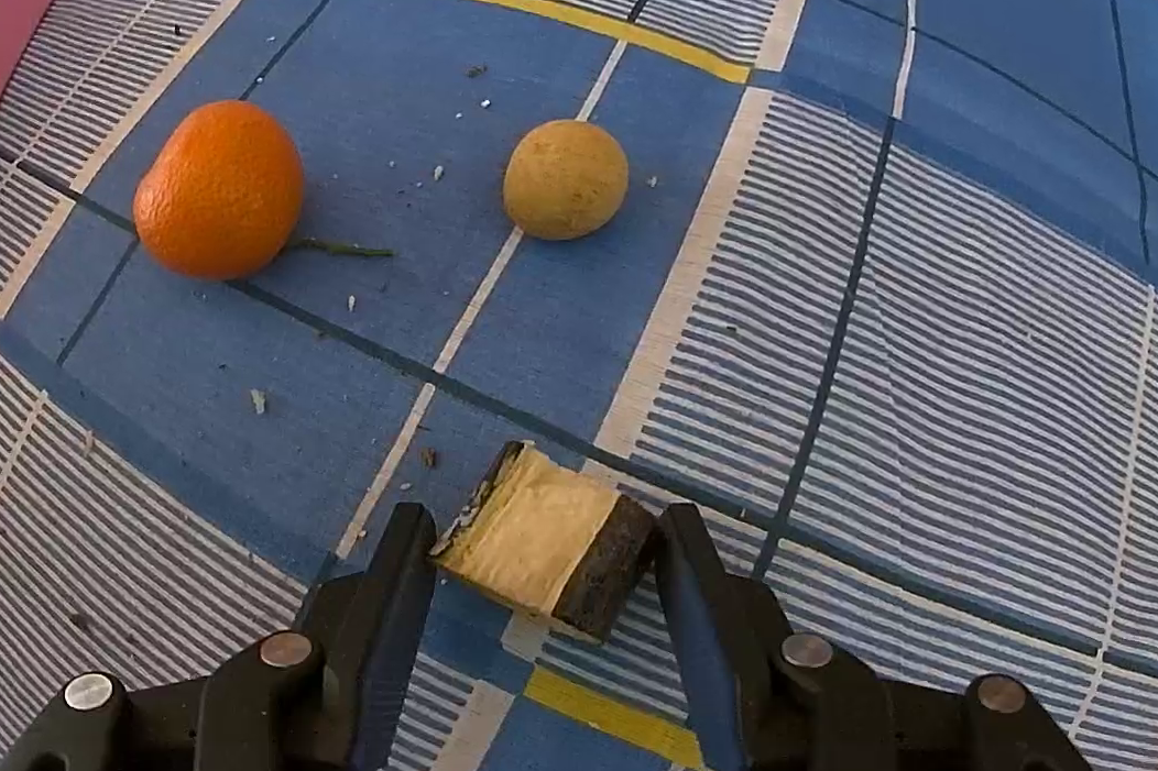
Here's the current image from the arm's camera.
the small yellow-brown round fruit at 567,175 width (real) - 26 mm
estimated depth of the small yellow-brown round fruit at 567,175 - 137 mm
